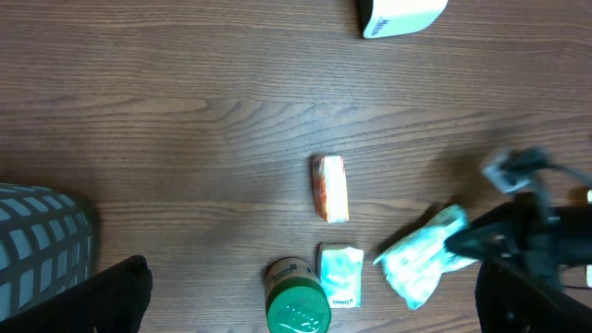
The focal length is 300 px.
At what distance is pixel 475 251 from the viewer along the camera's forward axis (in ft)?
1.135

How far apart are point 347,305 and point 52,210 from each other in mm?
322

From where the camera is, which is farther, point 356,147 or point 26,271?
point 356,147

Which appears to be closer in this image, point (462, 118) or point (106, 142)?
point (106, 142)

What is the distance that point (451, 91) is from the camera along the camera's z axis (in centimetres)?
39.7

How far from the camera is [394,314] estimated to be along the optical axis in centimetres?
40.3

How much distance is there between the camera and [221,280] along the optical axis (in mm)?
372

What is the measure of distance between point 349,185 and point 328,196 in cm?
6.7

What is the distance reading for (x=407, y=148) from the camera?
0.393 metres

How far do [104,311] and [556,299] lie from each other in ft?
0.355

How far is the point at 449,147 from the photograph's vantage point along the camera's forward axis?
1.313ft

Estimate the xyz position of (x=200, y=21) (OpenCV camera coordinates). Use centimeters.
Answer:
(-11.5, -17.2, 35.4)

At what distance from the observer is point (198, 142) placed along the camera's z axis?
0.360 meters

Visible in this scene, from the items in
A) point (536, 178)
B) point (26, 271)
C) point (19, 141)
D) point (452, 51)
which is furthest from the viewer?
point (452, 51)

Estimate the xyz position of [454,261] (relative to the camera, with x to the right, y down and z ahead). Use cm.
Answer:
(19.6, 11.7, 37.1)

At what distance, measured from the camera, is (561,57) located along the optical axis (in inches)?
16.32

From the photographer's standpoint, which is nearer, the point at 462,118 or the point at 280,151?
the point at 280,151

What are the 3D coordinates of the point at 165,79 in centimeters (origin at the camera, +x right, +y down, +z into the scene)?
(-15.6, -10.4, 35.2)

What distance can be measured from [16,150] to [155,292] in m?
0.226

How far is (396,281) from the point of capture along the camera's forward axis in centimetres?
37.0

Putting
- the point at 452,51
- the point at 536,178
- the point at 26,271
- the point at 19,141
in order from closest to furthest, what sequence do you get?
the point at 26,271
the point at 536,178
the point at 19,141
the point at 452,51

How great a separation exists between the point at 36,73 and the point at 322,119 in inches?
13.02

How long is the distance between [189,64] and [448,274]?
1.421 ft
